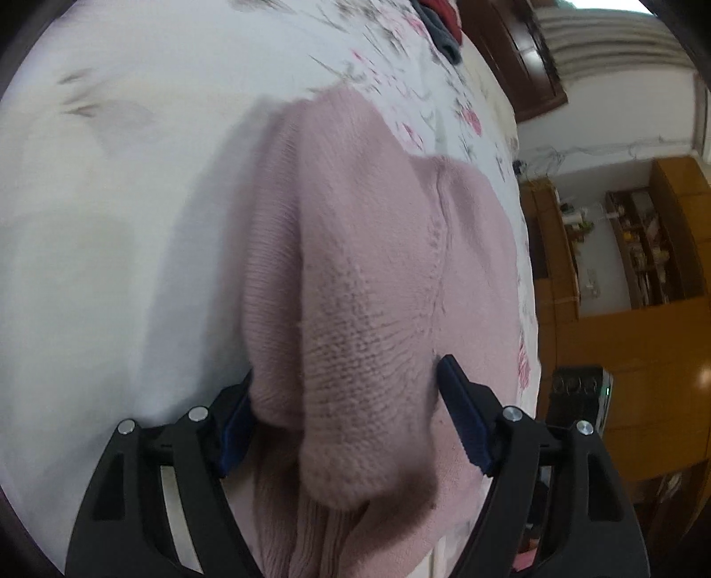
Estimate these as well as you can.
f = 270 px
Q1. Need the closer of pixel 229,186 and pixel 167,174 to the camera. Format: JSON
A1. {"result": "pixel 167,174"}

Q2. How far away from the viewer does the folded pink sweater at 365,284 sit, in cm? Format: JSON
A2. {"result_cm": 8.2}

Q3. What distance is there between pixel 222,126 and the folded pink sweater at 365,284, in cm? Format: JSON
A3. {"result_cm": 8.8}

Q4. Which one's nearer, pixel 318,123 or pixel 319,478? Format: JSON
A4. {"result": "pixel 319,478"}

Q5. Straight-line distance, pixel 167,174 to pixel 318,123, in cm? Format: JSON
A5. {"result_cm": 6.3}

